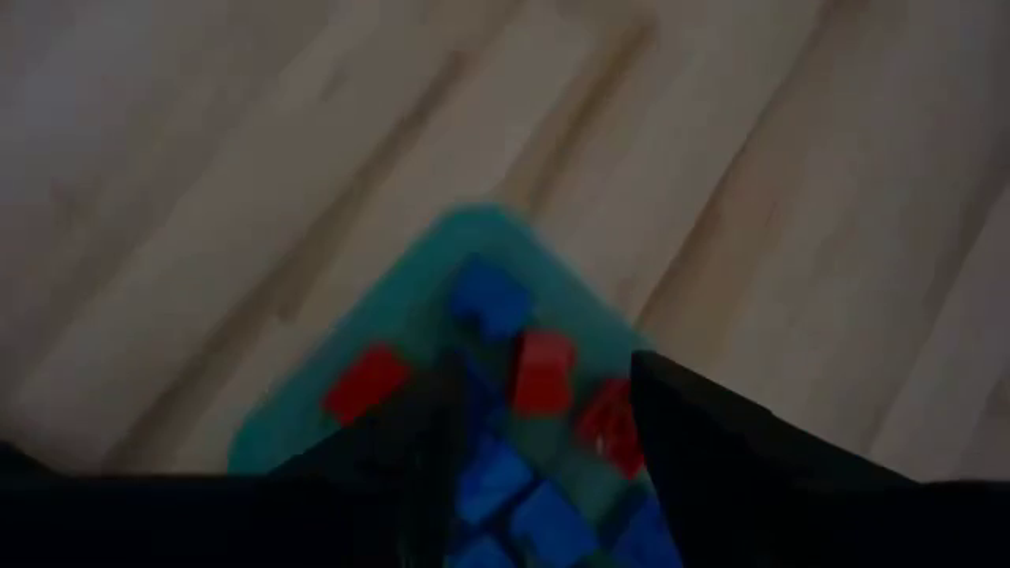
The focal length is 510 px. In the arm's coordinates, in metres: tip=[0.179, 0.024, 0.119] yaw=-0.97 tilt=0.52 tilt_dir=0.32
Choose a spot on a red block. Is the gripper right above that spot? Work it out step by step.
Red block: at (376, 373)
Spot straight below the gripper: (493, 372)
Error right in the picture ≈ -0.047 m
Error up in the picture ≈ 0.000 m
Picture right, in the arm's axes = (cos(yaw), sin(yaw)) = (cos(-0.97), sin(-0.97)) = (0.565, -0.825)
Picture up, in the arm's axes = (-sin(yaw), cos(yaw)) = (0.825, 0.565)
Move = error right * picture right + error up * picture up = -0.047 * (0.565, -0.825) + 0.000 * (0.825, 0.565) = (-0.027, 0.039) m
Target = tip + move = (0.179, 0.024) + (-0.027, 0.039) = (0.152, 0.063) m
Length of the move = sqrt((-0.027)^2 + 0.039^2) = 0.047 m
Lined up (within 0.02 m)? 0.047 >= 0.02, so no
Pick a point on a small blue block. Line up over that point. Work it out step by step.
Small blue block: at (493, 300)
Spot straight below the gripper: (493, 372)
Error right in the picture ≈ -0.002 m
Error up in the picture ≈ 0.028 m
Picture right, in the arm's axes = (cos(yaw), sin(yaw)) = (cos(-0.97), sin(-0.97)) = (0.565, -0.825)
Picture up, in the arm's axes = (-sin(yaw), cos(yaw)) = (0.825, 0.565)
Move = error right * picture right + error up * picture up = -0.002 * (0.565, -0.825) + 0.028 * (0.825, 0.565) = (0.022, 0.017) m
Target = tip + move = (0.179, 0.024) + (0.022, 0.017) = (0.201, 0.041) m
Length of the move = sqrt(0.022^2 + 0.017^2) = 0.028 m
Lined up before the move (within 0.02 m)? 0.028 >= 0.02, so no
